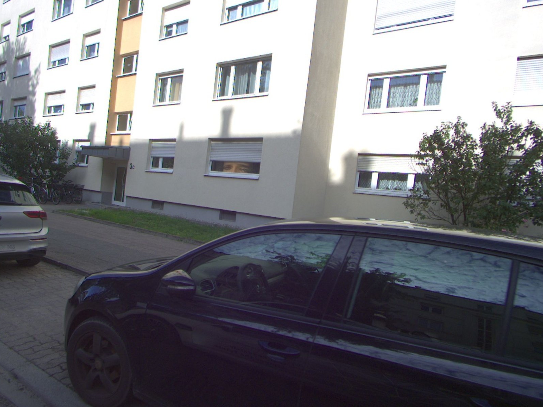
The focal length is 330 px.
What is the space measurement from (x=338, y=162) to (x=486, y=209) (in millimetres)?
5331

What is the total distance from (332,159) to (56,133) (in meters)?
14.8

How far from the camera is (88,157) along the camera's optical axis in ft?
57.6

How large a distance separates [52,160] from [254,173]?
12.1m

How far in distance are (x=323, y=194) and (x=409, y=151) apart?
3171 mm

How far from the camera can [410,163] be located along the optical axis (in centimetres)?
1157

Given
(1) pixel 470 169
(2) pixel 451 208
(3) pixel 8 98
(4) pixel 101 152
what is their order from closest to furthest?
(1) pixel 470 169 → (2) pixel 451 208 → (4) pixel 101 152 → (3) pixel 8 98

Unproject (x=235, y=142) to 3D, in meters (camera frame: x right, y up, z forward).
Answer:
(-1.34, 2.15, 12.24)

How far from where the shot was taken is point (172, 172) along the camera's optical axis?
13.6 meters

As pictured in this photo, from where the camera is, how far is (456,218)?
10.6m

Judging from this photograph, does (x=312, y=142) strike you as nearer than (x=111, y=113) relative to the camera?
Yes

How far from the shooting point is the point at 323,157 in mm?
12308

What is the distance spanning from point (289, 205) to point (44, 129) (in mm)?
14517

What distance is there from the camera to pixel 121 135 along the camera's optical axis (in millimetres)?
16125

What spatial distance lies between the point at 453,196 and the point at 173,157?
35.0ft

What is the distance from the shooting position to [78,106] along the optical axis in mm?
17889

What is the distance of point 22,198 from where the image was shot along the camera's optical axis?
4.81 metres

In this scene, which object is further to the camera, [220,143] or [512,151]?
[220,143]

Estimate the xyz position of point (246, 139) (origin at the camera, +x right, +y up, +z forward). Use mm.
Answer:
(-920, 2210, 12009)

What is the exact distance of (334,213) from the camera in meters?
12.7

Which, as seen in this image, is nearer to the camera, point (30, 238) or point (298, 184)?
point (30, 238)

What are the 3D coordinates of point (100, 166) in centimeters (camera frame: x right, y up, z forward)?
(-858, 178, 1635)

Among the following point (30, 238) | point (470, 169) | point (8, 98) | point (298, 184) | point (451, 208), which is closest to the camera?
point (30, 238)
